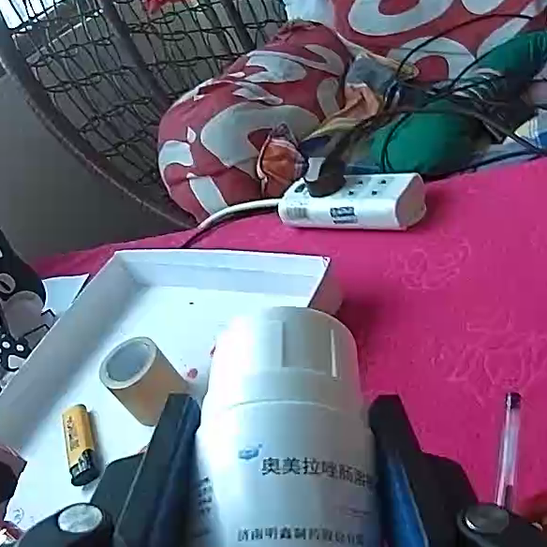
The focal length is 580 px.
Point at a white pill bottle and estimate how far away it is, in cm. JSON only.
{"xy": [280, 532], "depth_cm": 8.2}
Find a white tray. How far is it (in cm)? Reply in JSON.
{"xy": [176, 299], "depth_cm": 52.9}
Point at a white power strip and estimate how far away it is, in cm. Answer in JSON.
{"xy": [369, 202], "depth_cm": 46.9}
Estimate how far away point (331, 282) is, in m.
0.415
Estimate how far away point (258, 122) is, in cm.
64.4
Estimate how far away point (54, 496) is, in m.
0.395
